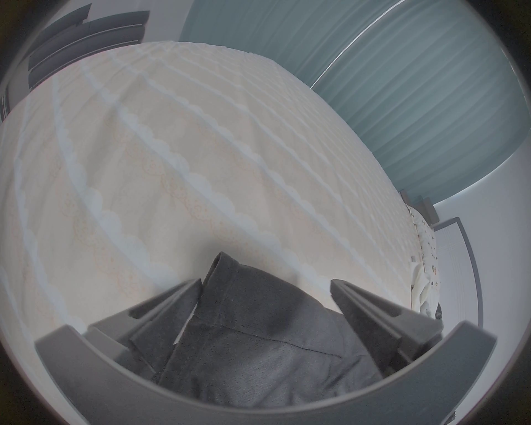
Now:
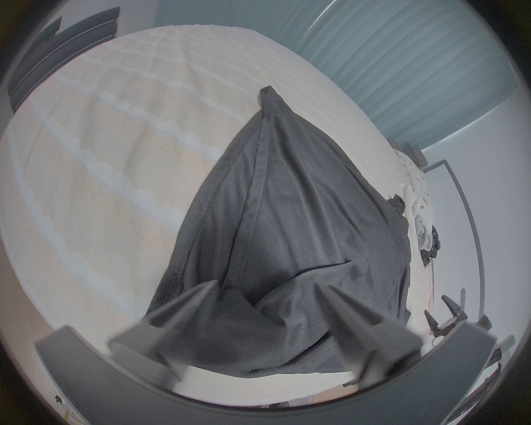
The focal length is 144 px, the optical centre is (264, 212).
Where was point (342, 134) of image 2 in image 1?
[353, 221]
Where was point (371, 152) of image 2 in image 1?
[386, 231]
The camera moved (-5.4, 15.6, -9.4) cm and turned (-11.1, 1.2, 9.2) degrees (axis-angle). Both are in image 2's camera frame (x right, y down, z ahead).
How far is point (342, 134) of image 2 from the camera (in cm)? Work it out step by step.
Match in image 1: (353, 221)
Lens distortion: too large to triangulate
Depth by eye ≈ 33.4 cm
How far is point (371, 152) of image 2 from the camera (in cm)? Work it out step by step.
Match in image 1: (386, 231)
Lens distortion: too large to triangulate
Depth by eye ≈ 44.2 cm
